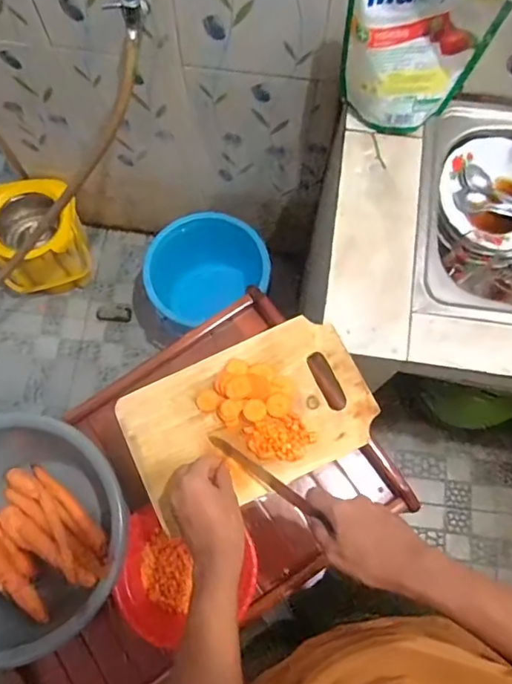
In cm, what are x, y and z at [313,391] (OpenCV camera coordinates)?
(7.0, 6.3, 63.1)

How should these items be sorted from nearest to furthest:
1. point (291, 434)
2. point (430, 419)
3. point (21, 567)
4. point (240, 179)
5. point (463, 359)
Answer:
point (291, 434), point (21, 567), point (463, 359), point (240, 179), point (430, 419)

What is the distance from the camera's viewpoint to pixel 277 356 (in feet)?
2.128

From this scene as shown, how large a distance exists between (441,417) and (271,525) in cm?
81.6

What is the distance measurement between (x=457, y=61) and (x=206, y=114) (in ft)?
1.580

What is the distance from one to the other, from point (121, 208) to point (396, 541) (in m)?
1.295

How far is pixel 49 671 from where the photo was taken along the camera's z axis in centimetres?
68.0

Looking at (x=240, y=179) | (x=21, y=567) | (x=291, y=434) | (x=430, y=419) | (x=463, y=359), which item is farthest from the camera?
(x=430, y=419)

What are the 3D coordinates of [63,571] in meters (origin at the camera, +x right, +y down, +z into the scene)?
(-0.251, 0.299, 0.634)

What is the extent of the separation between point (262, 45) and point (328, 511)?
762 mm

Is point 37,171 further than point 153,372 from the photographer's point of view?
Yes

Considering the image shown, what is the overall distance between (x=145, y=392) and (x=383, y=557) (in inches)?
13.12

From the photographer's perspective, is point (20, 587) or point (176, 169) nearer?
point (20, 587)

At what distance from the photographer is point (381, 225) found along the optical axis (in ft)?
2.691

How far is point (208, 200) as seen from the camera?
1.374m

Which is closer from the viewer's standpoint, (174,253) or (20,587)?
(20,587)

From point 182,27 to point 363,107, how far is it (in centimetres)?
33.0

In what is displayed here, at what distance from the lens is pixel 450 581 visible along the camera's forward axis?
1.362 ft

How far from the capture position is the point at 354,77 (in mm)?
838

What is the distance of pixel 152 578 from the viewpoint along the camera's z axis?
733 millimetres

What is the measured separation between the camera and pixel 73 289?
1.492m

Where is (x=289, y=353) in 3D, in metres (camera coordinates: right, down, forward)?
(0.042, 0.017, 0.650)

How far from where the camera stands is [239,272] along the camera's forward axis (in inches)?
51.71
